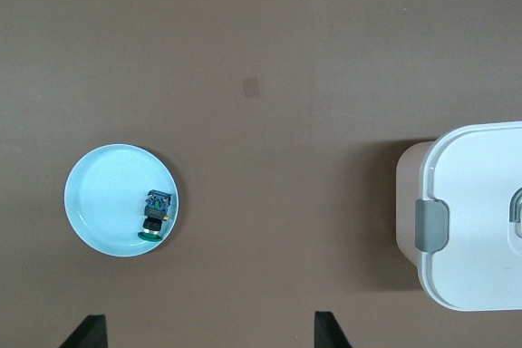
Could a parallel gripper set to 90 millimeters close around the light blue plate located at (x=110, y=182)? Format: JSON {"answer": false}
